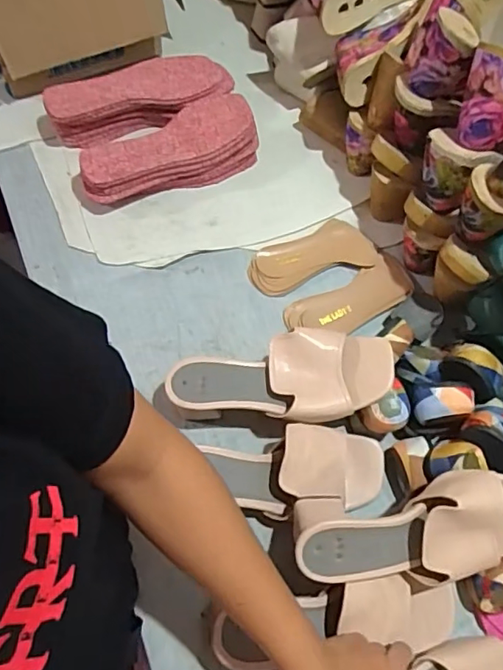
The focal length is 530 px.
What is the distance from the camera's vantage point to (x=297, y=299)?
679 mm

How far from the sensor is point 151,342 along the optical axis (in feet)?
2.100

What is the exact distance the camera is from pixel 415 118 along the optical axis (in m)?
0.591

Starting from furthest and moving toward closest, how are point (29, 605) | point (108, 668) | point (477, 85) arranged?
1. point (108, 668)
2. point (477, 85)
3. point (29, 605)

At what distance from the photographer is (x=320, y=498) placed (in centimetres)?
53.5

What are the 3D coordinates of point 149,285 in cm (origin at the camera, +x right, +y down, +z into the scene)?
(-12.8, -6.4, 66.2)

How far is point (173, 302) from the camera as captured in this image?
0.659 meters

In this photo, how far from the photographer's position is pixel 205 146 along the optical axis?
0.678m

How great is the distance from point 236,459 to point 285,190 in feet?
1.252

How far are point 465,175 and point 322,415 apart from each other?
0.294 metres

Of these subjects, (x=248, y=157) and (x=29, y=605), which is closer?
(x=29, y=605)

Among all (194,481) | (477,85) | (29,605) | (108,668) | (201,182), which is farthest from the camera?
(201,182)

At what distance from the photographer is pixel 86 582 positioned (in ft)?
2.019

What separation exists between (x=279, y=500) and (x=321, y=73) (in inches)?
22.12

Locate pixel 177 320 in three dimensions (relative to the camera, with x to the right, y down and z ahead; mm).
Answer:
(-90, -19, 653)

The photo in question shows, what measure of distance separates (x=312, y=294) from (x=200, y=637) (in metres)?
0.394

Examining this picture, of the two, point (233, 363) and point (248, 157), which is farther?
point (248, 157)

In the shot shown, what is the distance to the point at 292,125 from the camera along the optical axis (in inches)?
31.00

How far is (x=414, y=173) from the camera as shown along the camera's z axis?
63.9cm

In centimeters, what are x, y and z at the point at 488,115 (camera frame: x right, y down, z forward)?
(23.6, -21.9, 51.8)

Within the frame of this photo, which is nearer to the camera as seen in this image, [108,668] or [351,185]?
[108,668]

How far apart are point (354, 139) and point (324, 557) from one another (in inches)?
19.89

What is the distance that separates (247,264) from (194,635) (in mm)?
410
